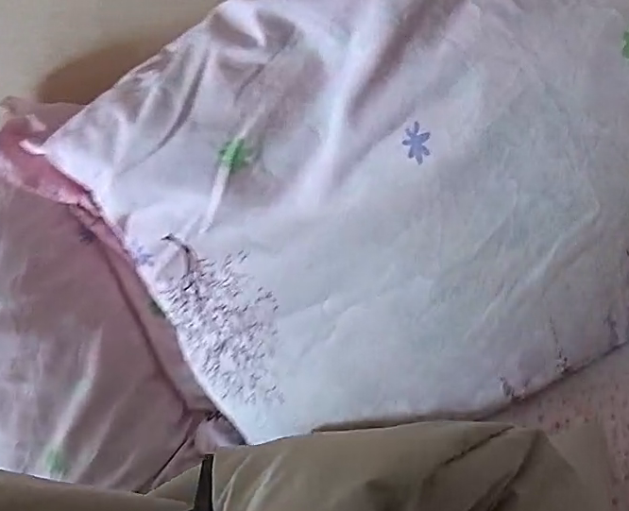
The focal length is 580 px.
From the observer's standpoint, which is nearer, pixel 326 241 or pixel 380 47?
pixel 380 47

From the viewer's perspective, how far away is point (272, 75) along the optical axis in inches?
12.40

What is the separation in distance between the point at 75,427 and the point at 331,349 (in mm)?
251

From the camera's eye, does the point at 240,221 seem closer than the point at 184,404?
Yes

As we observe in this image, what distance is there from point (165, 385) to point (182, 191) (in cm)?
20.3

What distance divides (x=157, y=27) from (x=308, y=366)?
29.2cm

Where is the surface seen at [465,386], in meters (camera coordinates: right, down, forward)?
(0.098, 0.082, 0.357)

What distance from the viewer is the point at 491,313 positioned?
32.7 cm

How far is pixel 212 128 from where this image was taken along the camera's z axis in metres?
0.334

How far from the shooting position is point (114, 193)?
0.380m

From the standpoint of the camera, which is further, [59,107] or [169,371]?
[169,371]

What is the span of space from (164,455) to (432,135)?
1.161 ft

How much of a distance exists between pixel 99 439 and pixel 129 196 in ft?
0.736

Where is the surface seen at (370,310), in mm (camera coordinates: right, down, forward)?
(34, 33, 351)

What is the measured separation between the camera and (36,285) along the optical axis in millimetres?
455

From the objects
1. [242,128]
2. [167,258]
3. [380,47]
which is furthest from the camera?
[167,258]

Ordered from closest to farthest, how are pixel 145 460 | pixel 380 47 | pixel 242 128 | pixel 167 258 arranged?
pixel 380 47, pixel 242 128, pixel 167 258, pixel 145 460

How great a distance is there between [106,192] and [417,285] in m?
0.221

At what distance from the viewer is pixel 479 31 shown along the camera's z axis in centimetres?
27.2

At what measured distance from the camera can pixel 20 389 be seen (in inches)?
18.19

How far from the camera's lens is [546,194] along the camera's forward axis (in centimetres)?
28.9

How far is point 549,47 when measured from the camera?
26.3cm

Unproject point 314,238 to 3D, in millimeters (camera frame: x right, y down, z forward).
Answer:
(0, -10, 350)
